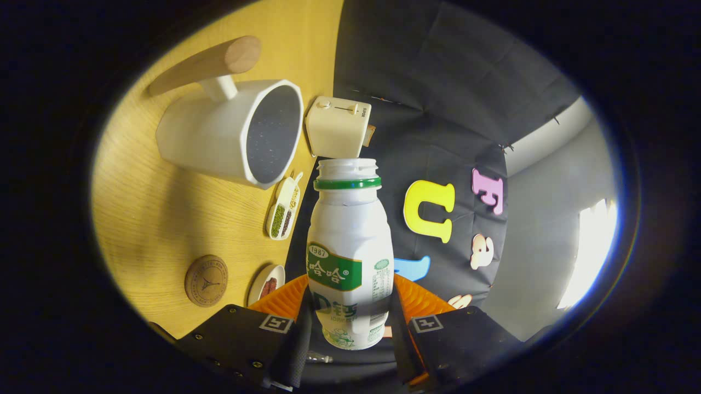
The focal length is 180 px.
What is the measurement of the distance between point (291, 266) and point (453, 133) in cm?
141.9

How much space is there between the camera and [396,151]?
999 mm

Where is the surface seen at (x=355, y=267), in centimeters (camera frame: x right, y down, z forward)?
(0.0, 3.7, 8.7)

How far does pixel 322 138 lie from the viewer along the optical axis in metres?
0.517

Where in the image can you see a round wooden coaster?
(206, 280)

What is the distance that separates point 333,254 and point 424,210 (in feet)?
3.018

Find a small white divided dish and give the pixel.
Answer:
(283,208)

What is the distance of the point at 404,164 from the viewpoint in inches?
38.80

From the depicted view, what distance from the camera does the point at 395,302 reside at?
99 mm

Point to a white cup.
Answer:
[230,131]

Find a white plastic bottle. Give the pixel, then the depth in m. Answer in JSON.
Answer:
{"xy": [348, 246], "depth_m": 0.087}

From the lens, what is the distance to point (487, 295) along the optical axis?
81.5cm

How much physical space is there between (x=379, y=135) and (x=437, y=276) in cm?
98.1

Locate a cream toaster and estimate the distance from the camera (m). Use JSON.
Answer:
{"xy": [338, 126], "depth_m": 0.470}

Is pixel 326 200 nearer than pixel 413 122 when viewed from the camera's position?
Yes

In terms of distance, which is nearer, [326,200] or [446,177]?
[326,200]

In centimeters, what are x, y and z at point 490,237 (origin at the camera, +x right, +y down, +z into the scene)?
(91.5, 25.8, 94.3)

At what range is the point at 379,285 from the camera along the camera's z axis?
96 millimetres

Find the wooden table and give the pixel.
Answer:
(164, 219)

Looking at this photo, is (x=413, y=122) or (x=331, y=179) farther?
(x=413, y=122)

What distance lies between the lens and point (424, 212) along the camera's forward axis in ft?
3.021

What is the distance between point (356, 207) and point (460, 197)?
1117mm

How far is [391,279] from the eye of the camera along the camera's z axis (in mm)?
107
